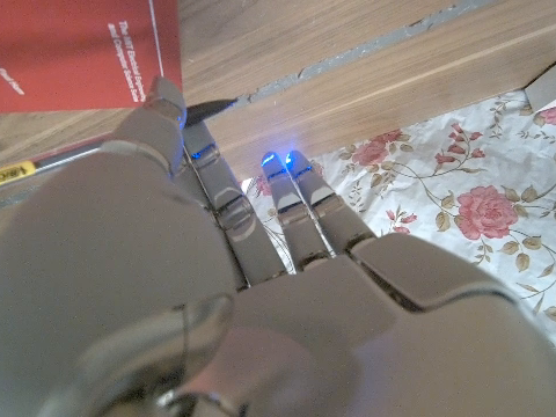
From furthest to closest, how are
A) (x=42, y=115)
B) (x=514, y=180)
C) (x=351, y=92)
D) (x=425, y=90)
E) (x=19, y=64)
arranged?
(x=514, y=180)
(x=425, y=90)
(x=351, y=92)
(x=42, y=115)
(x=19, y=64)

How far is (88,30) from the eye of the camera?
136mm

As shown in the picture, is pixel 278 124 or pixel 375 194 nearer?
pixel 278 124

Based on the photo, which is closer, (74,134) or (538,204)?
(74,134)

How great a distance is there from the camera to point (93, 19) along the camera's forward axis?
13.1 centimetres

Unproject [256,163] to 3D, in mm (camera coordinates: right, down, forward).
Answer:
(-42, -77, 492)

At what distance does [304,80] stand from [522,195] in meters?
0.390

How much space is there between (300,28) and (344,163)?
316 mm

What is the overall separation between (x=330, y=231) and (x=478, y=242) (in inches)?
16.17

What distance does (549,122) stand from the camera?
0.450 metres

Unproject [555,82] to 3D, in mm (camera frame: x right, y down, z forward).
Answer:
(406, -169, 405)

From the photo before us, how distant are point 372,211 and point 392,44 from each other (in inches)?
10.35

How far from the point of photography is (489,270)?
403 mm

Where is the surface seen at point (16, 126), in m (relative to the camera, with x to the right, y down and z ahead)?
(-0.253, -0.072, 0.241)

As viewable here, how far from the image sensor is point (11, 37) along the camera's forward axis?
0.128m

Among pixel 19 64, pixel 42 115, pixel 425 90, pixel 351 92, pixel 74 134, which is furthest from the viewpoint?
pixel 425 90

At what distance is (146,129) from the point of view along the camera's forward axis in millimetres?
86

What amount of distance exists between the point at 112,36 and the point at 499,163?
547mm

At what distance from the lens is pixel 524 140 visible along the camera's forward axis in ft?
1.482

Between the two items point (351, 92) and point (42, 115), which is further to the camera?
point (351, 92)

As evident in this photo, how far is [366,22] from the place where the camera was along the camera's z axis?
233 millimetres

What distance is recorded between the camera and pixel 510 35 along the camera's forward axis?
30.7cm

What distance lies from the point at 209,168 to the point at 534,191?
51.6 centimetres
